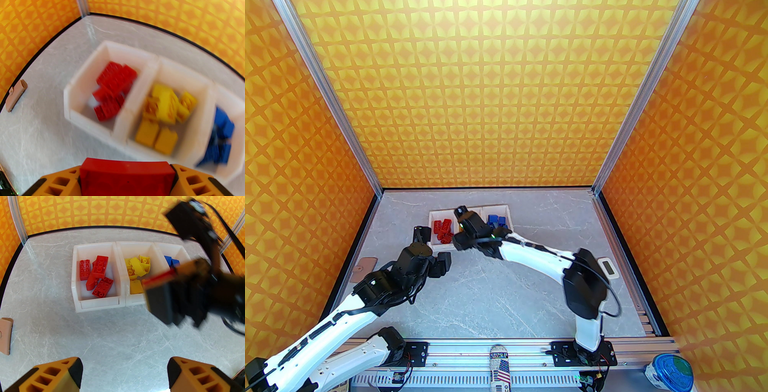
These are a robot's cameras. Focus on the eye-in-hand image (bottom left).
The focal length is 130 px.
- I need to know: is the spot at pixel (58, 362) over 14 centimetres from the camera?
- Nope.
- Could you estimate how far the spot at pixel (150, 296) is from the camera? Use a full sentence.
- From the viewpoint of this photo, the spot at pixel (150, 296) is 15.5 centimetres away.
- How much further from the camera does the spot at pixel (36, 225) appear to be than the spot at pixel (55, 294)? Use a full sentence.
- The offset in depth of the spot at pixel (36, 225) relative to the spot at pixel (55, 294) is 8.4 centimetres.
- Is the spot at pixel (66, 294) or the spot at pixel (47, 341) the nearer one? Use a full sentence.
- Of the spot at pixel (66, 294) and the spot at pixel (47, 341), the lower depth value goes to the spot at pixel (47, 341).
